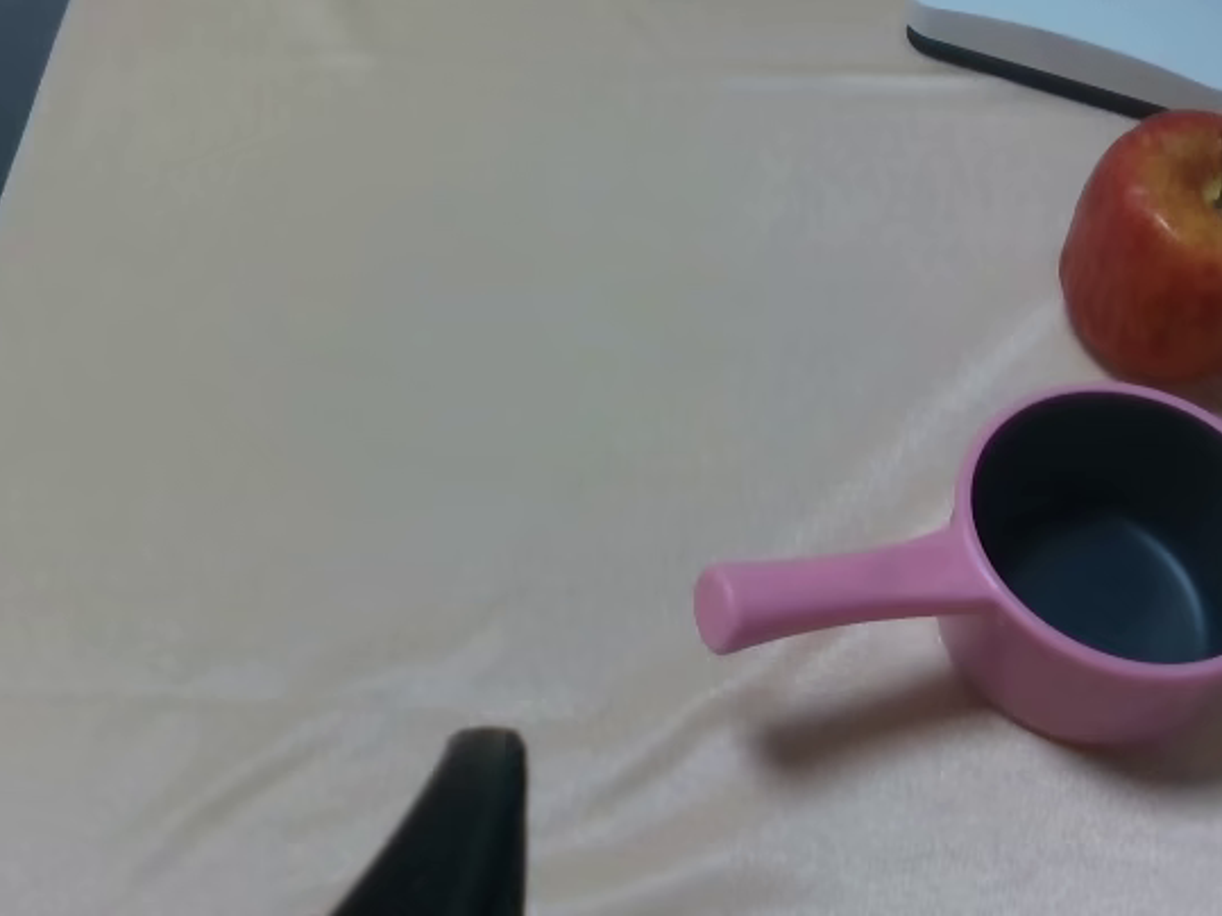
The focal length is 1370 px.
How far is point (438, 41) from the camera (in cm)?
52.8
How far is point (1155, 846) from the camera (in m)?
0.353
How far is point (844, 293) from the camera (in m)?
0.460
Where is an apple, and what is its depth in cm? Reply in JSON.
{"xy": [1184, 241], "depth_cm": 39.3}
